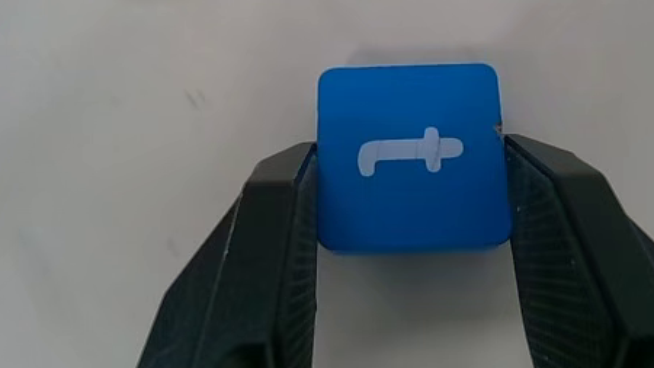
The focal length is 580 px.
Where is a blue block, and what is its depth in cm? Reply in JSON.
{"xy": [412, 172], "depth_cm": 9.4}
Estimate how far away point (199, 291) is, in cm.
6.5
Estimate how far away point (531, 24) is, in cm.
12.9
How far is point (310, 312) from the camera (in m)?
0.081
